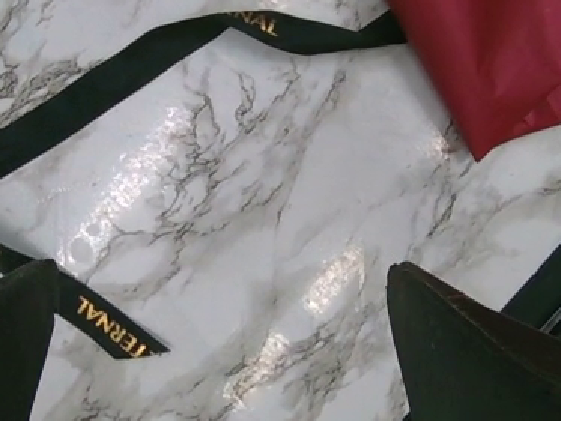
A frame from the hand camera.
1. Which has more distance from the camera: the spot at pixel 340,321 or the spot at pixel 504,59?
The spot at pixel 340,321.
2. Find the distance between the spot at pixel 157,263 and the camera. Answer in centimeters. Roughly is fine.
Around 35 centimetres.
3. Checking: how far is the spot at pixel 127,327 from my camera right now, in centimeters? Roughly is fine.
Around 35 centimetres.
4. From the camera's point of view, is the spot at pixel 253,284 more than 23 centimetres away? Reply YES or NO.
YES.
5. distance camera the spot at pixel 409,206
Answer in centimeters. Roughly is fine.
Around 36 centimetres.
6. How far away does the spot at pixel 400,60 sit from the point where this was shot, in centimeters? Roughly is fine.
Around 35 centimetres.
